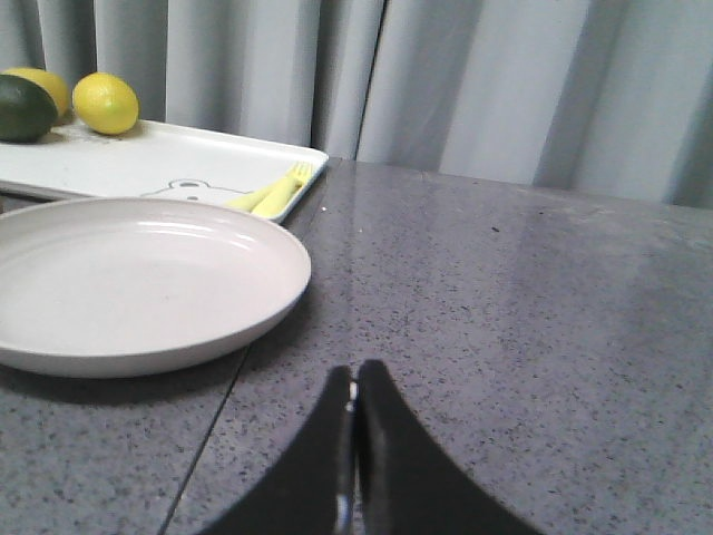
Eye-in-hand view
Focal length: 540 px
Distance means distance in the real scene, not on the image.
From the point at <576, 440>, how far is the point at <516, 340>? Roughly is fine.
about 3 inches
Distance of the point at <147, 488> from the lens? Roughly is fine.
about 8 inches
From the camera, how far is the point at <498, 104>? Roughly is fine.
about 26 inches
